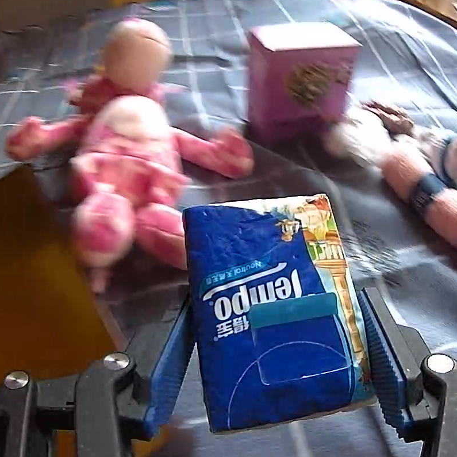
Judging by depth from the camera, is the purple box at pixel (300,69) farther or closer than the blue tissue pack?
farther
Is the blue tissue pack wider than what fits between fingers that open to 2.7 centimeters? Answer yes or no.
yes
